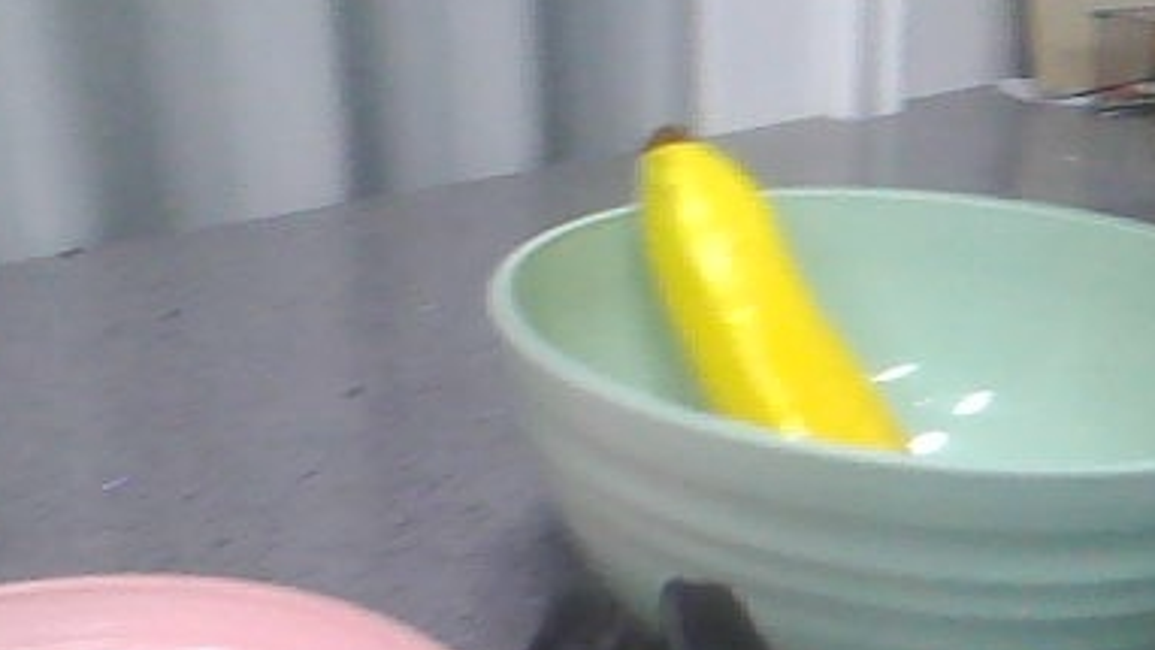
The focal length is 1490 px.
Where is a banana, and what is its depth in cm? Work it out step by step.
Pixel: (772, 364)
Edge pixels: (685, 346), (802, 278)
Size in the image = sqrt((802 - 685)^2 + (346 - 278)^2) = 135 px
True size ≈ 3.7 cm
Depth = focal length * true size / size in the image = 1490 * 3.7 / 135 = 40.8 cm
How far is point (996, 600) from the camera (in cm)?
27.3
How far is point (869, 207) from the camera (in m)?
0.447
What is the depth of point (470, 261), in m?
0.658
